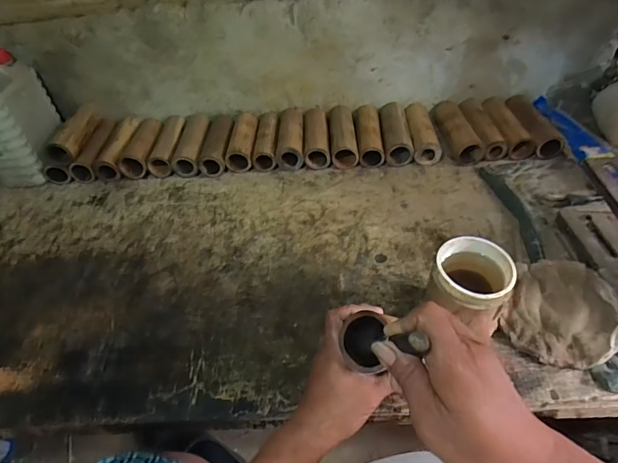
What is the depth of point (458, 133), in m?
0.88
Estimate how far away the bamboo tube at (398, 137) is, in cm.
90.9
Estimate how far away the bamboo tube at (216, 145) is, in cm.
92.7
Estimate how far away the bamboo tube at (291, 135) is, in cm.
91.9
